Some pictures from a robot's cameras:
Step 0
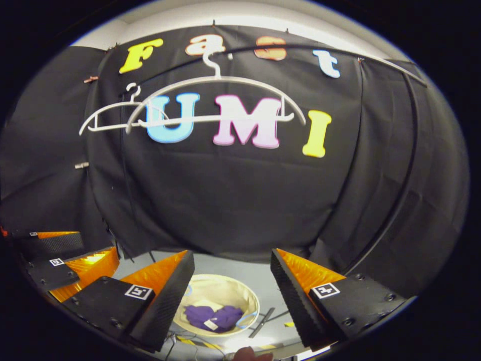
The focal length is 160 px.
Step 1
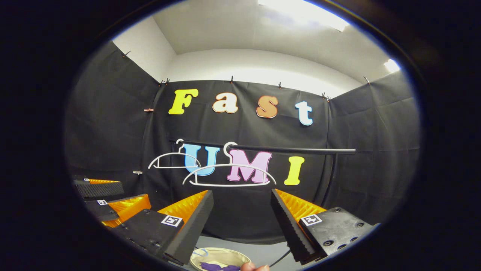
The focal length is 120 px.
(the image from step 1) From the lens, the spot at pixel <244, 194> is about 90.4 cm away.
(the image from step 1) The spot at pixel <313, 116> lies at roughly 105.5 cm from the camera.
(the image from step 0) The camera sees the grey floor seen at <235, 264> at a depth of 103.1 cm.
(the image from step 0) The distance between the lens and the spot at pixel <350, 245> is 79.0 cm.
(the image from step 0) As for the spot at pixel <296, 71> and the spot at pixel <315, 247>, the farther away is the spot at pixel <315, 247>.
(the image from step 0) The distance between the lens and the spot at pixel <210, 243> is 102.3 cm.
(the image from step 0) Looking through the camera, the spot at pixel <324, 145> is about 86.8 cm away.
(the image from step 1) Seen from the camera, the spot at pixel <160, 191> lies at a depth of 90.5 cm.
